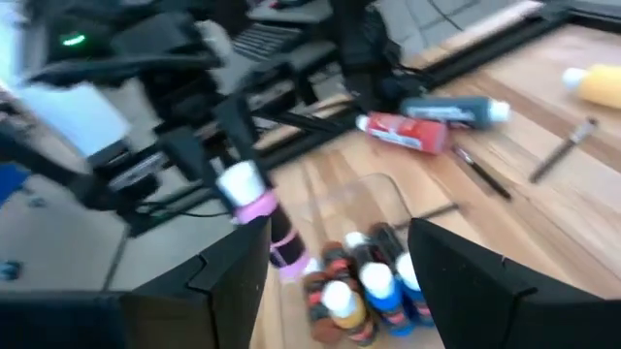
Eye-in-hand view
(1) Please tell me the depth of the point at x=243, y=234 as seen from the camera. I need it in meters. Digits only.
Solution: 0.090
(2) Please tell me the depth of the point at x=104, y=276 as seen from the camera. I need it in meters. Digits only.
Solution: 2.124
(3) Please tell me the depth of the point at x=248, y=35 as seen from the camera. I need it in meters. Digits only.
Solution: 1.218
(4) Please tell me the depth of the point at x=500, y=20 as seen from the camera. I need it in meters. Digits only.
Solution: 0.705
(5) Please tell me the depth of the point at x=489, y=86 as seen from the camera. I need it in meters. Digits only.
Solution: 0.571
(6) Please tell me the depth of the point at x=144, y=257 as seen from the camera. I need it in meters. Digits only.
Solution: 2.083
